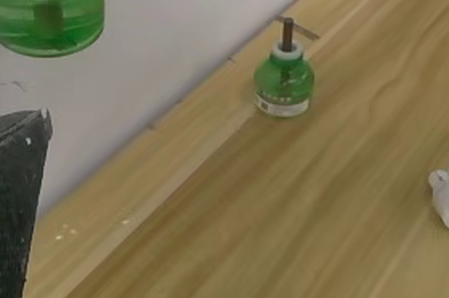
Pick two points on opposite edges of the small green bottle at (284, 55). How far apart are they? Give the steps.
Physical span: about 7.2 cm
Endpoints: (283, 116), (286, 18)
Span in the image = sqrt((286 - 283)^2 + (116 - 18)^2) = 98 px
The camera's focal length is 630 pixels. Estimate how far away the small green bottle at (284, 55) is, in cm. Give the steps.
Depth = focal length * physical span / span in the image = 630 * 7.2 / 98 = 46.3 cm
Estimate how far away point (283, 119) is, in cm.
46.4
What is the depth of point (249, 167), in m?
0.431
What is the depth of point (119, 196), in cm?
41.5
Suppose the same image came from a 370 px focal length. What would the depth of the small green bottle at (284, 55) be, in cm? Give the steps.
Depth = focal length * physical span / span in the image = 370 * 7.2 / 98 = 27.2 cm
